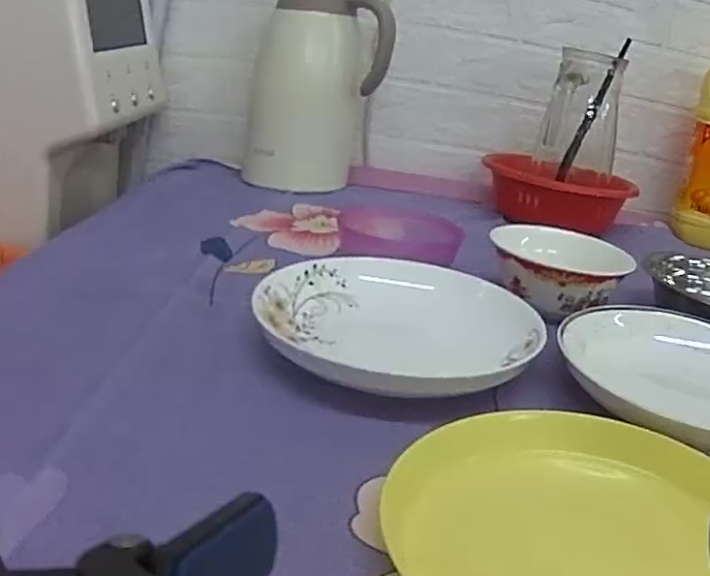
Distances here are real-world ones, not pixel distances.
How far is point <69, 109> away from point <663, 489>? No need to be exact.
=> 674mm
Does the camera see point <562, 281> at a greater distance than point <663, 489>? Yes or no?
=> yes
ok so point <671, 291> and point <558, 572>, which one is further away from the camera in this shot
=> point <671, 291>
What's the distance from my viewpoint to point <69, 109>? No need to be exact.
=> 718mm
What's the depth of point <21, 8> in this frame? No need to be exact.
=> 680mm
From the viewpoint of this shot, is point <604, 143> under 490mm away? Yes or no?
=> no
